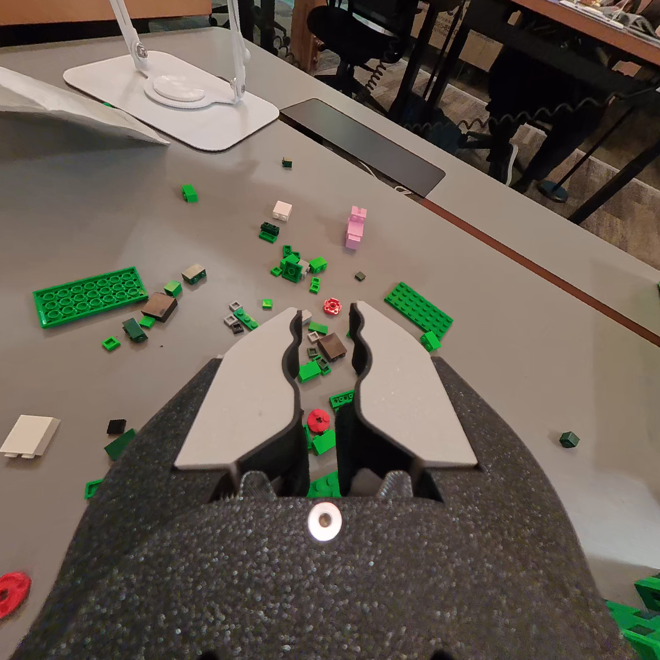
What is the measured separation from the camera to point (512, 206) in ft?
1.368

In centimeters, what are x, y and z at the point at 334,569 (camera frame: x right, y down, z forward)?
(0.1, 3.8, 4.4)

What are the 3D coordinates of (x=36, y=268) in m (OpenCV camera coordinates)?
(-0.223, -0.047, 0.210)

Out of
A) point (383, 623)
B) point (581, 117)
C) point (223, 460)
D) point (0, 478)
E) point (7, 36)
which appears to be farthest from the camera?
point (581, 117)

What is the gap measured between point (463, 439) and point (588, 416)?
0.277 metres

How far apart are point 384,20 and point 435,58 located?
1763 millimetres

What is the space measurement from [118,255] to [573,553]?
0.304m

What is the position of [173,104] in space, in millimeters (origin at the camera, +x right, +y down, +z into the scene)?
(-196, -282, 347)

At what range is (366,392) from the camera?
8.1 centimetres

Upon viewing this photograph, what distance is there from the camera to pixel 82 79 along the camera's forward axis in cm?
34.0

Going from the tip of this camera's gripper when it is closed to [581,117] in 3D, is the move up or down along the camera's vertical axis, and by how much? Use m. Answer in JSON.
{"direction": "up", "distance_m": 0.968}

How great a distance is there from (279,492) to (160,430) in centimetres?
12.2

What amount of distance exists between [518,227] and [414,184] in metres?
0.159

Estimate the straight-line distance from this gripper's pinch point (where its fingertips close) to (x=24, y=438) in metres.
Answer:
0.180

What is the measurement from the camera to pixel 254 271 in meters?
0.255

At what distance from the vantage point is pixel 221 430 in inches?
2.76

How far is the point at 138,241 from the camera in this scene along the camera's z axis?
0.795 ft

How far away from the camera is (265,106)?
0.405 m

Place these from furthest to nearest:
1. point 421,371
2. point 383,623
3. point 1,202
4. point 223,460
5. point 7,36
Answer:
point 7,36
point 1,202
point 421,371
point 223,460
point 383,623

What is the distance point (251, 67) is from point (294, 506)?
0.644 metres

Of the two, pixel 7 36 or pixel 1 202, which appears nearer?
pixel 1 202

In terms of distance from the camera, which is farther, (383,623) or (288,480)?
(288,480)

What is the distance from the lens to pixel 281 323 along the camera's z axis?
0.112 meters

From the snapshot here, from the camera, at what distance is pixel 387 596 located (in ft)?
0.136

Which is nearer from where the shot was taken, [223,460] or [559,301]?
[223,460]

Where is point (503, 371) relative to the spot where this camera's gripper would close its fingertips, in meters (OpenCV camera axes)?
(0.161, 0.048, 0.112)

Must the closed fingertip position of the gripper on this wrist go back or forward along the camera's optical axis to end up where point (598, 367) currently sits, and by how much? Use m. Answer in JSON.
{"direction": "forward", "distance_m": 0.141}
